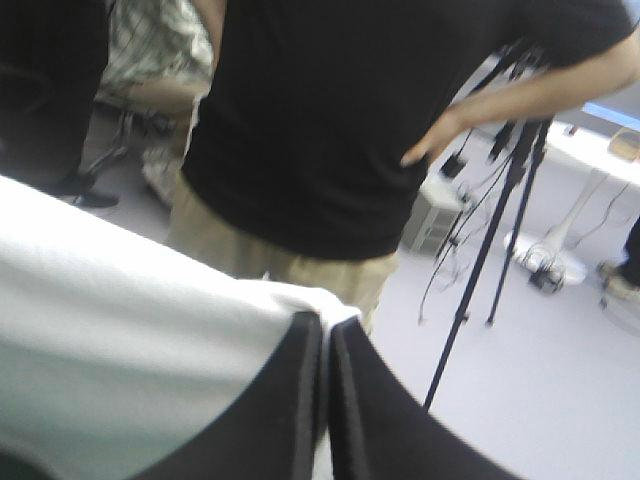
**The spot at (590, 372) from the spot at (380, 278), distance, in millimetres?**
1675 millimetres

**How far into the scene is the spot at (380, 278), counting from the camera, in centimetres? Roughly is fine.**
78 centimetres

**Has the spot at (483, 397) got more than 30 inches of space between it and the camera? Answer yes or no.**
yes

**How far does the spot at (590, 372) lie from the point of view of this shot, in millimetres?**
2016 millimetres

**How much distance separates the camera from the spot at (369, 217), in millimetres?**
708 millimetres

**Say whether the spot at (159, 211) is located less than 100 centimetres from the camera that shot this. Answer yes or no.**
no

